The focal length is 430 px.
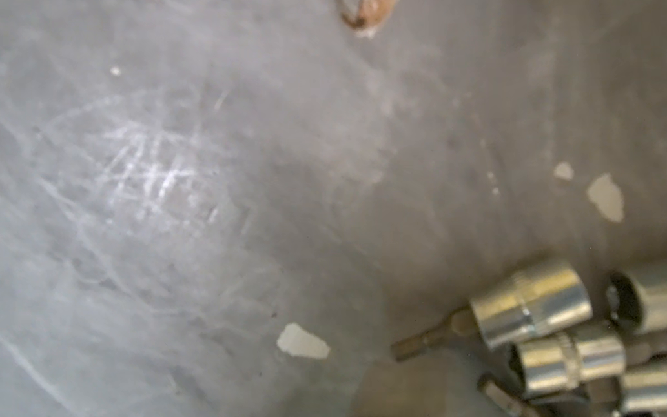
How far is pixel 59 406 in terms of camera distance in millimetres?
89

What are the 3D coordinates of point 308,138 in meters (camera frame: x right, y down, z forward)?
(-0.004, -0.010, 0.071)

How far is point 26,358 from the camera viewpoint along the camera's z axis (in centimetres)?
8.5

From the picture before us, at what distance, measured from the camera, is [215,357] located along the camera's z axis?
0.279 ft

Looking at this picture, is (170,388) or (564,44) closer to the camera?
(564,44)

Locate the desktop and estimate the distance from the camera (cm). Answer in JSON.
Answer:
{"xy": [37, 166], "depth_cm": 7.3}

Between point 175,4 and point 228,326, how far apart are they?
0.171 feet

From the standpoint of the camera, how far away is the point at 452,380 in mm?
86

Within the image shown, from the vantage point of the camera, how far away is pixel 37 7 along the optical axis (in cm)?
6.5

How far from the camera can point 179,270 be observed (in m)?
0.079

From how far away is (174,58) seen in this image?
0.220 ft

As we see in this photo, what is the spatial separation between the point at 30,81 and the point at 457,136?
6.8 cm

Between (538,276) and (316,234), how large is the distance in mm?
38

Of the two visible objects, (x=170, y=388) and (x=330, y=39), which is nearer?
(x=330, y=39)

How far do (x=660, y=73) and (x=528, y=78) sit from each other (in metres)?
0.020

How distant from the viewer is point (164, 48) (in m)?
0.067

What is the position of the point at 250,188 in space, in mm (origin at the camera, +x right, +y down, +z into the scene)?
(-14, -3, 74)
